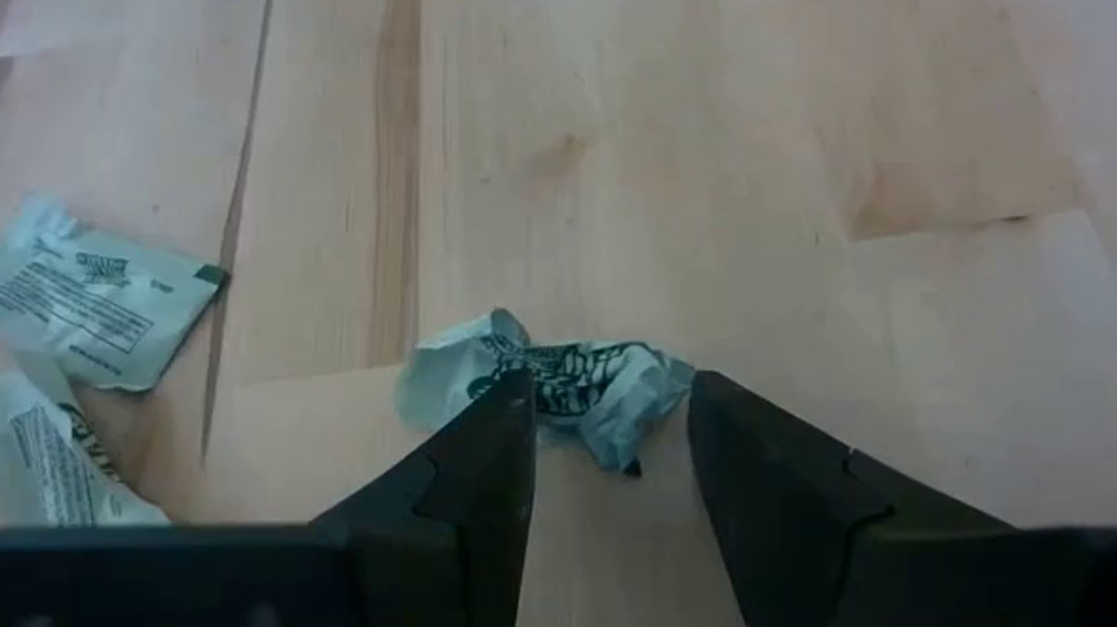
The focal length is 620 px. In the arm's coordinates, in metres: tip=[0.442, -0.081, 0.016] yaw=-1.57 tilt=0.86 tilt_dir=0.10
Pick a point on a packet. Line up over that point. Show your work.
Packet: at (88, 297)
Spot straight below the gripper: (616, 397)
Offset right in the picture ≈ -0.114 m
Offset up in the picture ≈ 0.027 m
Picture right, in the arm's axes = (cos(yaw), sin(yaw)) = (cos(-1.57), sin(-1.57)) = (0.001, -1.000)
Picture up, in the arm's axes = (-sin(yaw), cos(yaw)) = (1.000, 0.001)
Move = offset right × picture right + offset up × picture up = -0.114 × (0.001, -1.000) + 0.027 × (1.000, 0.001) = (0.027, 0.114) m
Target = tip + move = (0.442, -0.081) + (0.027, 0.114) = (0.469, 0.033) m
Distance to move = √(0.027² + 0.114²) = 0.117 m
Lined up before the move (within 0.02 m)? 0.117 ≥ 0.02, so no
